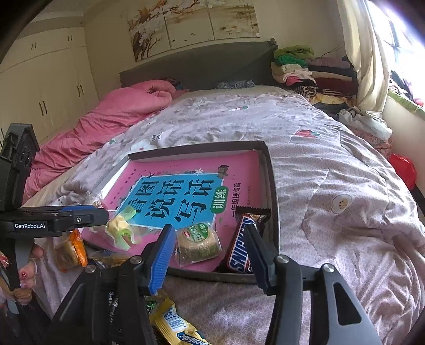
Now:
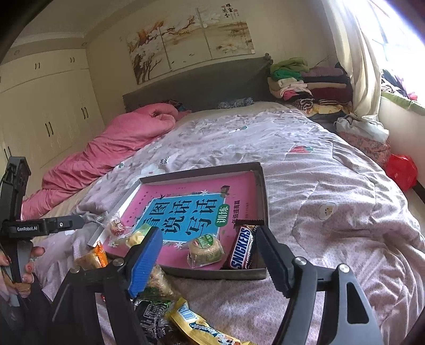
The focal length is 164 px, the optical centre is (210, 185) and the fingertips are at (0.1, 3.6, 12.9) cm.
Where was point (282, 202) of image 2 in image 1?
[291, 188]
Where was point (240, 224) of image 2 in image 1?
[242, 212]
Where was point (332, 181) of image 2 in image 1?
[344, 171]
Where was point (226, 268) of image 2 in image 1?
[225, 270]
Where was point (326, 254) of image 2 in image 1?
[338, 254]
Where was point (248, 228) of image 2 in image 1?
[252, 218]
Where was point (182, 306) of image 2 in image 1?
[168, 311]
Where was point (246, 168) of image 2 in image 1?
[248, 147]
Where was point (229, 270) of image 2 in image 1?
[229, 273]
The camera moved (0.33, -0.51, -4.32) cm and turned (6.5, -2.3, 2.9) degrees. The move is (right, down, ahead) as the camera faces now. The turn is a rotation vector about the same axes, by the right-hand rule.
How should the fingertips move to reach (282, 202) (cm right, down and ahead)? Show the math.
Same point in image 1: (291, 188)
Lens distortion: small
Corrected for the turn = (291, 188) rotated by (-6.5, 2.3, -2.9) degrees = (301, 203)
Parallax in x = 301 - 282 = 19 px
Pixels from centre = 301 - 210 = 91 px
Depth = (focal length · move right - pixels from centre · move ahead) / parallax = (164 · 0.33 - 91 · (-4.32)) / 19 = (54.12 - (-393.12)) / 19 = 447.24 / 19 = 23.5 cm
Right of the camera ≈ 11.2 cm
Down from the camera ≈ 2.6 cm
Offset = (right, down, depth) - fingertips = (11.2, 2.6, 23.5) - (0.1, 3.6, 12.9) = (11.1, -1.0, 10.6) cm
Between the fingers? no
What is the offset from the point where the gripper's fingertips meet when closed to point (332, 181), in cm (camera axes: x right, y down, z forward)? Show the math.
Same point in image 1: (344, 171)
Lens distortion: too large to triangulate
Estimated depth ≈ 23.4 cm
Right of the camera ≈ 22.1 cm
Down from the camera ≈ -0.7 cm
Offset = (right, down, depth) - fingertips = (22.1, -0.7, 23.4) - (0.1, 3.6, 12.9) = (22.0, -4.3, 10.5) cm
Between the fingers? no
